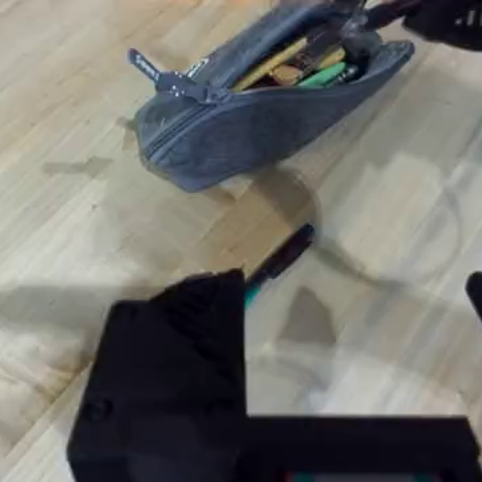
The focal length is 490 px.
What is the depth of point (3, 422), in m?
0.32
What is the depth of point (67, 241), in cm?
35.3
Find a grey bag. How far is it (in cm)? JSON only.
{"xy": [216, 131], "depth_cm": 33.3}
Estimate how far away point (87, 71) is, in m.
0.38
